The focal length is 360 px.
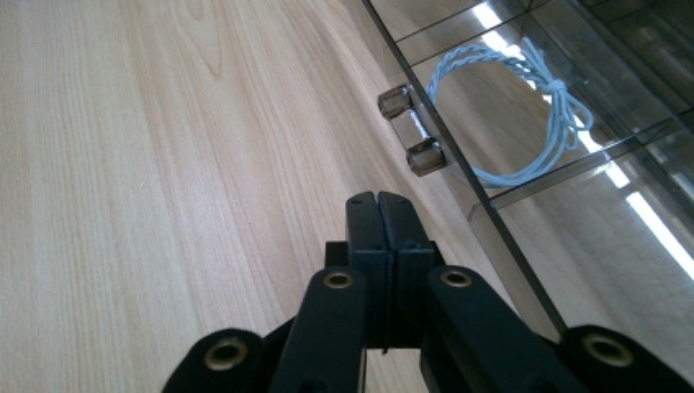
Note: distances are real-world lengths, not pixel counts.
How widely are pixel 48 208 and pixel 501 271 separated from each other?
0.659 ft

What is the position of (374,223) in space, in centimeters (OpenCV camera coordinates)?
(0.7, 0.7, 8.7)

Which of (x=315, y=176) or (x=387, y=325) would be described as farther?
(x=315, y=176)

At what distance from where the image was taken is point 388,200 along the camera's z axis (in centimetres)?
9.7

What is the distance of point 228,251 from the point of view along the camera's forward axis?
153mm

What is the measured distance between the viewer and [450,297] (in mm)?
64

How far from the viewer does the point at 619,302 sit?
0.137 metres

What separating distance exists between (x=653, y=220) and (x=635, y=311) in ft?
0.134

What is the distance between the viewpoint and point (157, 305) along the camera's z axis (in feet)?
0.479

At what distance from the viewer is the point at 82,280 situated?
152mm

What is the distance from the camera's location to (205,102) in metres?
0.185

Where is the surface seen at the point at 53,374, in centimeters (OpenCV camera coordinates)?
(-11.5, 7.0, 13.8)

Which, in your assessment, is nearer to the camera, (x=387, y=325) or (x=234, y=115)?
(x=387, y=325)

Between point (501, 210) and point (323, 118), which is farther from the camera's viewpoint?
point (323, 118)

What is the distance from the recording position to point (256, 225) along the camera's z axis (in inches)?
6.20

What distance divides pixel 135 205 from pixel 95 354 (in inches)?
2.50

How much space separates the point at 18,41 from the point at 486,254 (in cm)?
28.6
